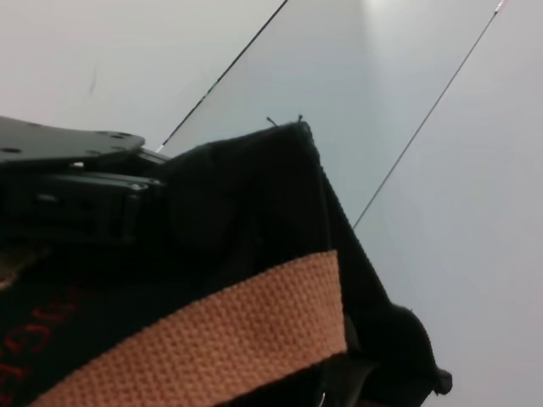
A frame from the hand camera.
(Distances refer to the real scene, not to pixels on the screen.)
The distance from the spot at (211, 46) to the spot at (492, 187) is 536 millimeters.
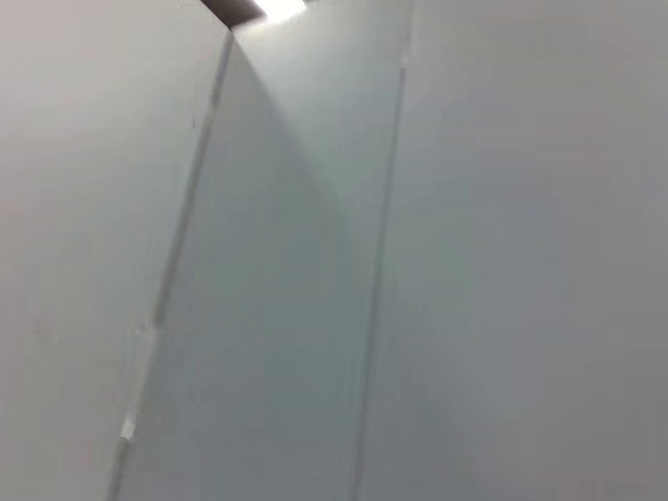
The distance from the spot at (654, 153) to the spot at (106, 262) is 734 millimeters.
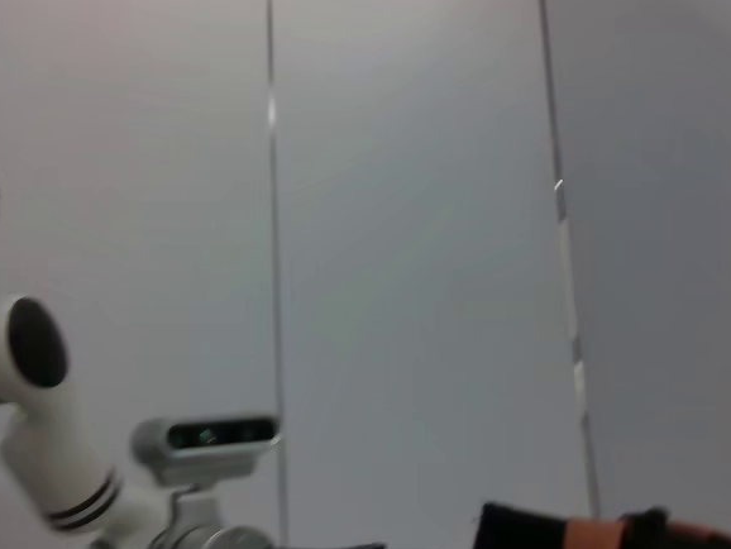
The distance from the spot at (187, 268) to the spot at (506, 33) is 573 millimeters.
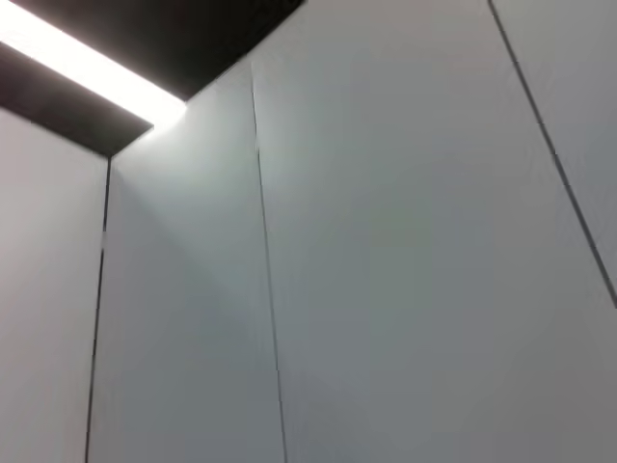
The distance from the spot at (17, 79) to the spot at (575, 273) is 2709 millimeters.
